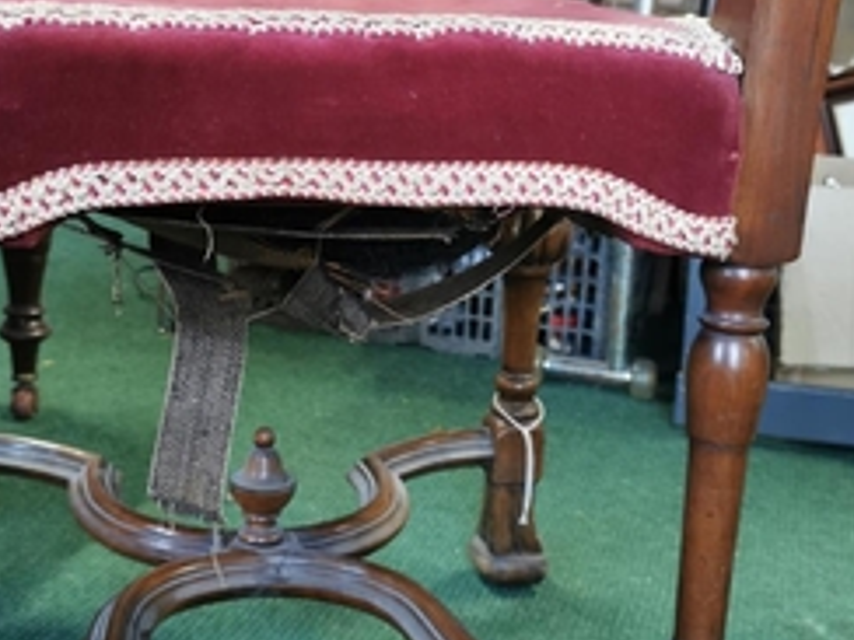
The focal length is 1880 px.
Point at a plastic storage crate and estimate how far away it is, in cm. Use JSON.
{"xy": [558, 316], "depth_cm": 196.4}
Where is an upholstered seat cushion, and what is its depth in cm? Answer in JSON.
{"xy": [320, 103], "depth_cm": 101.0}
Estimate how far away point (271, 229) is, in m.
1.106
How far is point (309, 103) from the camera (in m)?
1.009
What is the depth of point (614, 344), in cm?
191.5
